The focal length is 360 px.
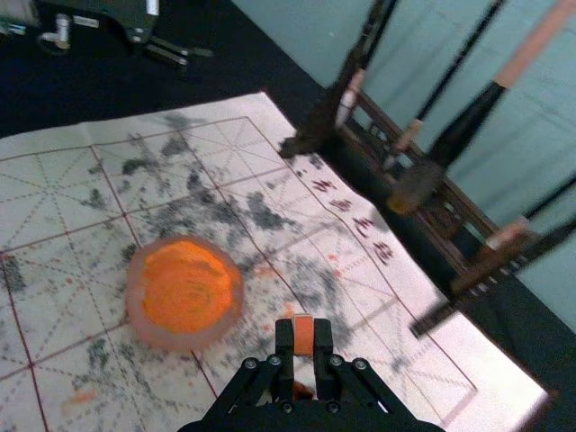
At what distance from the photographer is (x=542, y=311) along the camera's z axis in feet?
1.269

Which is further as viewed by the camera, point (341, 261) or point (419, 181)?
point (341, 261)

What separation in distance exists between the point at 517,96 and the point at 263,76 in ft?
1.128

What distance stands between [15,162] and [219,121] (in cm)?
22.1

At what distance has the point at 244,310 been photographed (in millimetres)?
304

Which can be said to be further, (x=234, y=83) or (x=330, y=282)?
(x=234, y=83)

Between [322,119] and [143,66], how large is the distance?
264 millimetres

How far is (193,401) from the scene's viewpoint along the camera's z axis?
252 millimetres

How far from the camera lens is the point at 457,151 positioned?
283 mm

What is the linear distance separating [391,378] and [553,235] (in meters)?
0.169

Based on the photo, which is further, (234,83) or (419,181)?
(234,83)

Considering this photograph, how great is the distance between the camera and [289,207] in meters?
0.394

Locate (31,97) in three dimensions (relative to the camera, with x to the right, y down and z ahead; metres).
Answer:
(-0.285, -0.133, 0.394)

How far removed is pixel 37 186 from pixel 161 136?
0.138m

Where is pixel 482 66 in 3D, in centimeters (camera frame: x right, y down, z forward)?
(21.3, -16.3, 38.0)

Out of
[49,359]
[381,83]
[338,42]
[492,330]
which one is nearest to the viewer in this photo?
[49,359]

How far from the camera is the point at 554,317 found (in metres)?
0.386

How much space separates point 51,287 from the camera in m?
0.275

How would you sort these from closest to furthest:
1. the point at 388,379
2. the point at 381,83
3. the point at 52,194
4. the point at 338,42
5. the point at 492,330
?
the point at 388,379
the point at 52,194
the point at 492,330
the point at 381,83
the point at 338,42

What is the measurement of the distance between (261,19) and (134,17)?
0.383 m

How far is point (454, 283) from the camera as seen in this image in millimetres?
328

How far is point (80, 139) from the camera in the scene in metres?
0.376

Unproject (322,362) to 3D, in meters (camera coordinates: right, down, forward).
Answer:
(0.015, 0.061, 0.147)
